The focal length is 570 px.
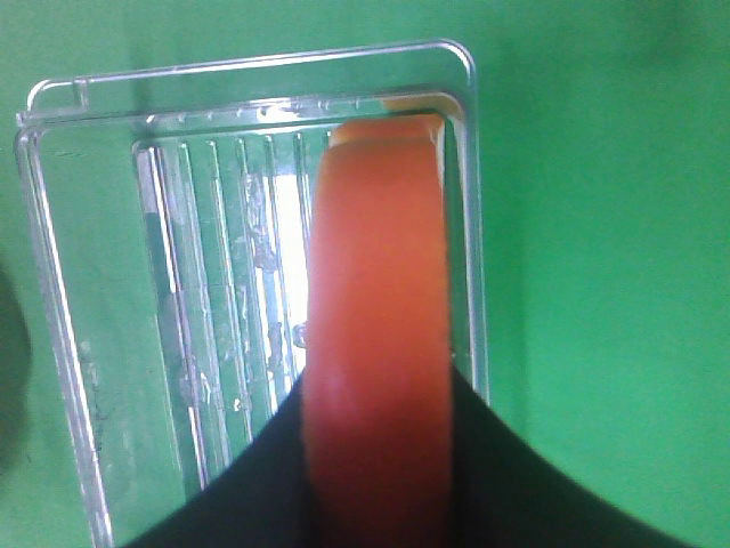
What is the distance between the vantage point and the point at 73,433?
9.90 inches

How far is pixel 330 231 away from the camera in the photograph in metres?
0.082

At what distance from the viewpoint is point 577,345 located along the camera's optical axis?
21.1cm

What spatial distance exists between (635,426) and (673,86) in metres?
0.122

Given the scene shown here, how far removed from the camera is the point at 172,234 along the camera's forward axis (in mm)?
223

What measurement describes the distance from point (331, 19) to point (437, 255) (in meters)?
0.144

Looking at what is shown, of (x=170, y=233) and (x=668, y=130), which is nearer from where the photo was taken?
(x=668, y=130)

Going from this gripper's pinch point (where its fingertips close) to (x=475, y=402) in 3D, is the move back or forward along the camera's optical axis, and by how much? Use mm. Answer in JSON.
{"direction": "back", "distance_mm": 24}

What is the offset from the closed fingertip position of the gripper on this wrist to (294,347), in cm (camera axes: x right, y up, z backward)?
(-2.8, -0.6, -10.6)

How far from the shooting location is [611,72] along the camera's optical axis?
0.189 m

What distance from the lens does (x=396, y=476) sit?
0.073 meters

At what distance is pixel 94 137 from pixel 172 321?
0.077 m

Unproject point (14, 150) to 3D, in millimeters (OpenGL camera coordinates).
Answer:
(-138, 41, -226)

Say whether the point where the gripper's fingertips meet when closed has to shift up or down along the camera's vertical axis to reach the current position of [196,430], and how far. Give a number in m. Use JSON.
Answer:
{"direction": "down", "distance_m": 0.043}

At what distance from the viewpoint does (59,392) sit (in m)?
0.248

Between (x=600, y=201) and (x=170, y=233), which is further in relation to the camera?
(x=170, y=233)

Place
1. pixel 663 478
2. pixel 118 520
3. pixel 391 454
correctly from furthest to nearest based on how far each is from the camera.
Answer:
pixel 118 520, pixel 663 478, pixel 391 454

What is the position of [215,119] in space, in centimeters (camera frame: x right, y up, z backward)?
(-5.5, 4.9, -21.0)

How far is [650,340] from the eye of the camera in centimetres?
20.6

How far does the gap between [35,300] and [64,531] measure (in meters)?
0.111

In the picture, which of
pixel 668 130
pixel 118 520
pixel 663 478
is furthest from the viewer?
pixel 118 520

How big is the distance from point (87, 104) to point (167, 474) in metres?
0.156

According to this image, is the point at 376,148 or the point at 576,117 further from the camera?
the point at 576,117

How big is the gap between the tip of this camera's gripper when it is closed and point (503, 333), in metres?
0.107

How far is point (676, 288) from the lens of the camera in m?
0.201

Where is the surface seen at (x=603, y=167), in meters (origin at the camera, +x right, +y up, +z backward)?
(0.082, 0.029, -0.196)

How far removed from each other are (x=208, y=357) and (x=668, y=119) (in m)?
0.190
